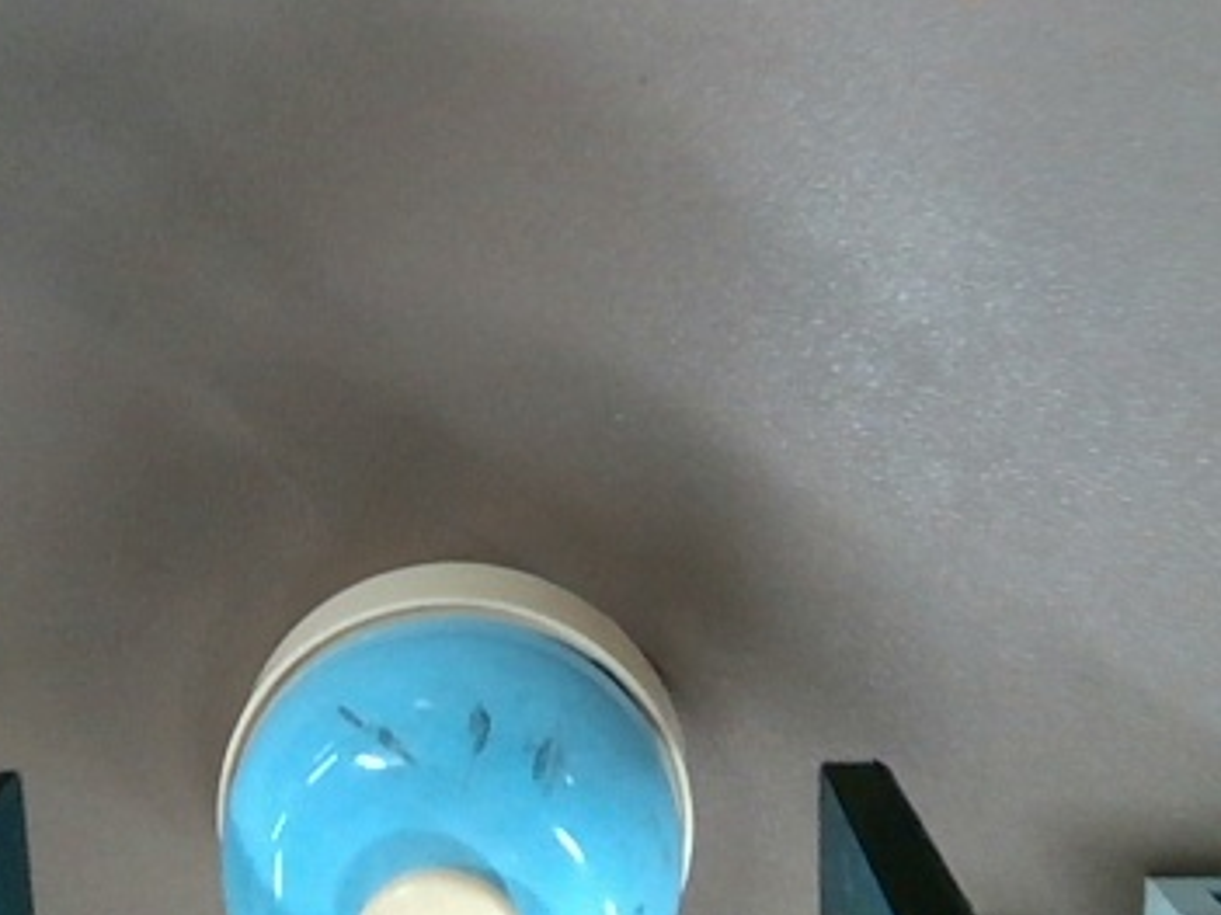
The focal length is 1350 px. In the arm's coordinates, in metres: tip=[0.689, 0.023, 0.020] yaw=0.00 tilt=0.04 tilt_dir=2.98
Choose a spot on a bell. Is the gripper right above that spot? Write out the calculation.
Bell: at (450, 864)
Spot straight below the gripper: (423, 791)
Error right in the image ≈ 0.004 m
Error up in the image ≈ -0.002 m
Image right, in the arm's axes = (cos(yaw), sin(yaw)) = (cos(0.00), sin(0.00)) = (1.000, 0.000)
Image up, in the arm's axes = (-sin(yaw), cos(yaw)) = (0.000, 1.000)
Move = error right * image right + error up * image up = 0.004 * (1.000, 0.000) + (-0.002) * (0.000, 1.000) = (0.004, -0.002) m
Goal = tip + move = (0.689, 0.023) + (0.004, -0.002) = (0.693, 0.021) m
Distance to move = sqrt(0.004^2 + (-0.002)^2) = 0.004 m
Lined up (within 0.02 m)? 0.004 < 0.02, so yes
